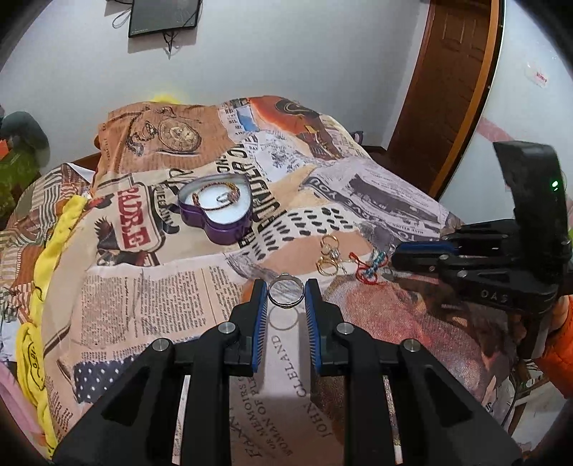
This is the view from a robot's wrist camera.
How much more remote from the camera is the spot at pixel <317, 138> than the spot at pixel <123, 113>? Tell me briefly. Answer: Looks like 22.0 centimeters.
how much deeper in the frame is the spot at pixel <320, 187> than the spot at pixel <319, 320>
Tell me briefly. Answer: Roughly 21.0 centimeters farther from the camera.
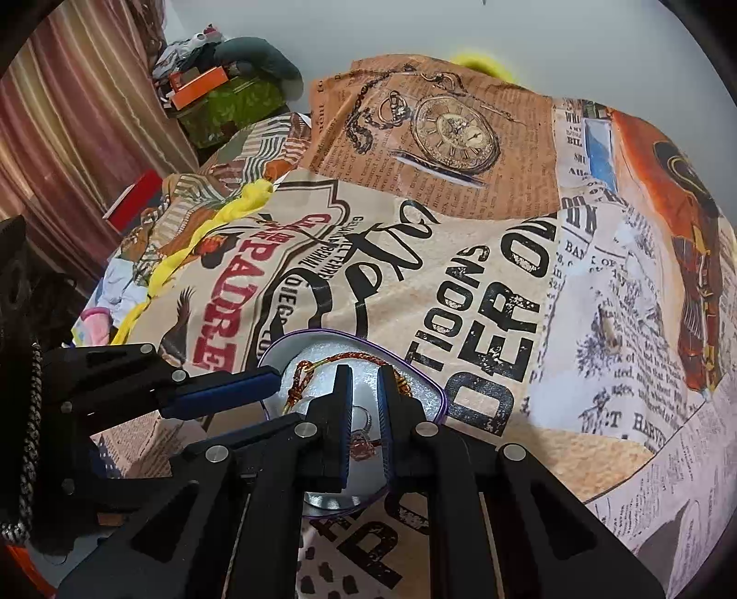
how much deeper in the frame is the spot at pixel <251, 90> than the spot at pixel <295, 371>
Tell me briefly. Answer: Roughly 89.4 centimeters farther from the camera.
